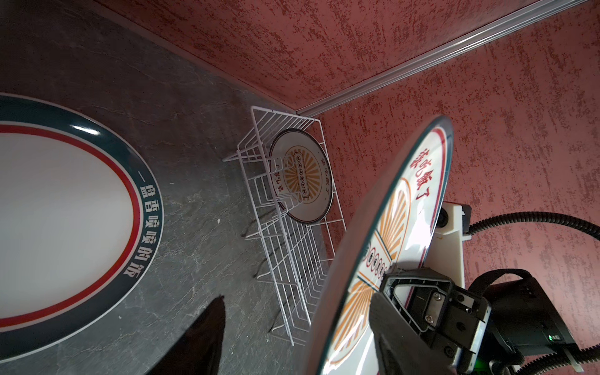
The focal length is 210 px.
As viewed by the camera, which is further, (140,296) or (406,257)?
(140,296)

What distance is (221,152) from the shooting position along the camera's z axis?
1.350 feet

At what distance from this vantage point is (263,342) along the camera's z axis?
41.0 centimetres

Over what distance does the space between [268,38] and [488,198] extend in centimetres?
70.9

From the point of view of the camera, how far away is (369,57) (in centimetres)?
57.8

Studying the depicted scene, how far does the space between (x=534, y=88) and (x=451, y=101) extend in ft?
0.59

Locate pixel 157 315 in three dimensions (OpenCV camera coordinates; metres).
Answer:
(-0.175, 0.152, 0.265)

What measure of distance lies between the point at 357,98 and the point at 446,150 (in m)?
0.67

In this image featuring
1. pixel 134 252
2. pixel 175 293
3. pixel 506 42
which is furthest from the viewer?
pixel 506 42

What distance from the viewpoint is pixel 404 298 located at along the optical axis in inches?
7.76

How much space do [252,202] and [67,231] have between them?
9.79 inches

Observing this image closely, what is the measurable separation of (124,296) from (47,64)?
0.795 feet

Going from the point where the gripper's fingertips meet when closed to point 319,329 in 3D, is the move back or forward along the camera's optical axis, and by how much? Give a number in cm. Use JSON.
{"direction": "back", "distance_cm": 1.9}

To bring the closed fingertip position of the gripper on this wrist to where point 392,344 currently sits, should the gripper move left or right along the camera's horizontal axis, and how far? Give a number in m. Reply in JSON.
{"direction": "right", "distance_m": 0.034}

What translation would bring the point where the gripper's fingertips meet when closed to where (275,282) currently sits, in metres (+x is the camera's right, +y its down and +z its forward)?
(-0.039, 0.108, 0.282)

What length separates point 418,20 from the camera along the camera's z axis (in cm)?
47.2

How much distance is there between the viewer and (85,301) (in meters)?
0.20

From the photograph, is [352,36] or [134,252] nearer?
[134,252]

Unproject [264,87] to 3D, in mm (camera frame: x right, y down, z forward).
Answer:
(-95, -262, 596)

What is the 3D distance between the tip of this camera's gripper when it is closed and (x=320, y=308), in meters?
0.02

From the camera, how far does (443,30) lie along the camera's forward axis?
0.54m

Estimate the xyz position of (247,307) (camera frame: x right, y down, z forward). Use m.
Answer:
(-0.093, 0.209, 0.390)

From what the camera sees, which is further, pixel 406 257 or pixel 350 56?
pixel 350 56

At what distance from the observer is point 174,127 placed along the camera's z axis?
33.4 centimetres

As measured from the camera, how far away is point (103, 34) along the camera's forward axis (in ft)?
0.89

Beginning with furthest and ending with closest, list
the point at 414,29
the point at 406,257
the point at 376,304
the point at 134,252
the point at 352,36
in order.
1. the point at 414,29
2. the point at 352,36
3. the point at 134,252
4. the point at 406,257
5. the point at 376,304

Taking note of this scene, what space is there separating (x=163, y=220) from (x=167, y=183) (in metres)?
0.06
